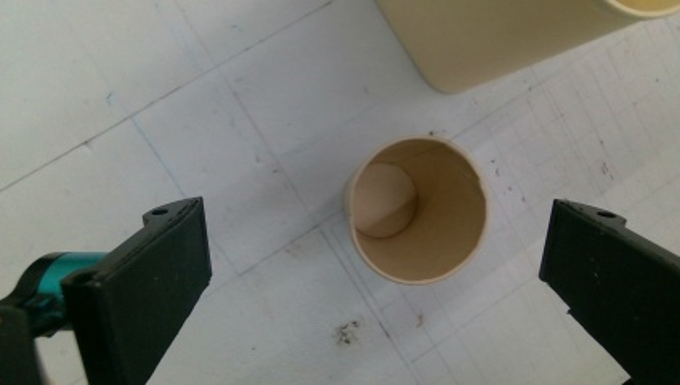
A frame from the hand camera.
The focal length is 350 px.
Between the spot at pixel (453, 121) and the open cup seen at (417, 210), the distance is 7.1 cm.
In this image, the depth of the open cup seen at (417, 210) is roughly 24.7 cm.
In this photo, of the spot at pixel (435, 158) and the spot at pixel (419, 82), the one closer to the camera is the spot at pixel (435, 158).
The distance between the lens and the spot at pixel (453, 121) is 25.3 cm.
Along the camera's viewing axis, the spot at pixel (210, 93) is 22.9 cm out.
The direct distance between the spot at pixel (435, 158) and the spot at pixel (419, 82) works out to 8.1 cm.
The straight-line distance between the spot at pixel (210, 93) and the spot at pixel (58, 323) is 19.3 cm.
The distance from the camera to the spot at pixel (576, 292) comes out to 8.4 cm.
